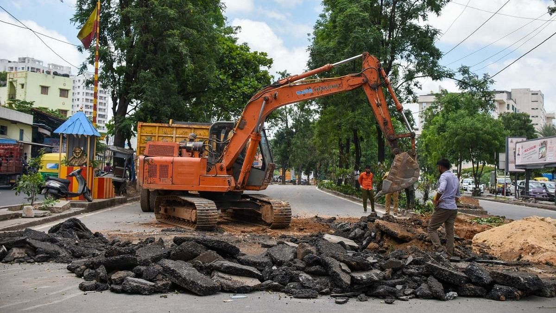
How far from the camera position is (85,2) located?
26.1 meters

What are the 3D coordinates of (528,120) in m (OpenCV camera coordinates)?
(33.74, -4.80, 65.75)

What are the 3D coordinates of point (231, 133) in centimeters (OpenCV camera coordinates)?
(-138, -69, 1452)

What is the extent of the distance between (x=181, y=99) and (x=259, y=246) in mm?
17017

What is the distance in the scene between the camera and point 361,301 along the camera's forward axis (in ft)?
21.1

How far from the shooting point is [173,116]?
86.3 ft

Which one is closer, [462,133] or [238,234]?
[238,234]

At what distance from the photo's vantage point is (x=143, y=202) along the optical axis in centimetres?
1808

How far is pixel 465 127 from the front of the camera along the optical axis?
144 feet

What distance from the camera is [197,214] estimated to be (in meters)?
12.5

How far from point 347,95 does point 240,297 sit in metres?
20.9

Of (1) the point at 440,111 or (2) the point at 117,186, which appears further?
(1) the point at 440,111

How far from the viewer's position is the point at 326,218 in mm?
16484

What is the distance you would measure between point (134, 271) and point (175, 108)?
1991 centimetres

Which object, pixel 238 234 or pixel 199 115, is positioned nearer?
pixel 238 234

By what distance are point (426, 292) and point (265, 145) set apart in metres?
8.57

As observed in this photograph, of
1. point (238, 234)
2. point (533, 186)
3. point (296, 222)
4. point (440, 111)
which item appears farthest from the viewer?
point (440, 111)

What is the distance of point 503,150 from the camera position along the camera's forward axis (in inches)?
1884

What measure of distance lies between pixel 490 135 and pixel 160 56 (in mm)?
32332

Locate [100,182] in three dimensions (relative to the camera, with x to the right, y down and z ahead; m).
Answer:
(-7.61, 1.09, 20.98)

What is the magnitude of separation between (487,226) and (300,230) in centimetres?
552

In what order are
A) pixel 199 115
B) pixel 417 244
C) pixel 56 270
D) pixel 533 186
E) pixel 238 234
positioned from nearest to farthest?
pixel 56 270
pixel 417 244
pixel 238 234
pixel 199 115
pixel 533 186

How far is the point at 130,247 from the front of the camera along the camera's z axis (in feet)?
27.2
